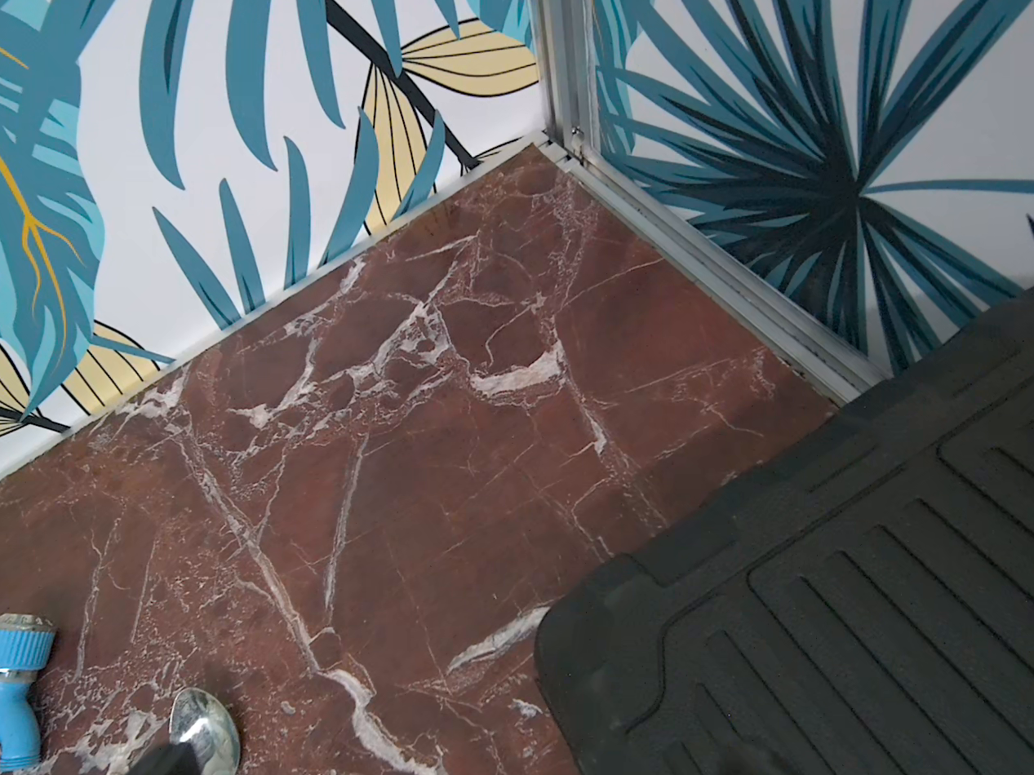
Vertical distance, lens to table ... 29.8 cm.
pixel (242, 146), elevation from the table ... 9.5 cm.
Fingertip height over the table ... 19.4 cm.
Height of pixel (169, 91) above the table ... 14.5 cm.
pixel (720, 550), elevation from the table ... 7.8 cm.
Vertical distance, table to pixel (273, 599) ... 0.0 cm.
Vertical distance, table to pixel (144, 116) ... 14.2 cm.
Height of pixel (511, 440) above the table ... 0.0 cm.
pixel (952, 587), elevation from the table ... 7.8 cm.
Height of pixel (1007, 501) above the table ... 7.8 cm.
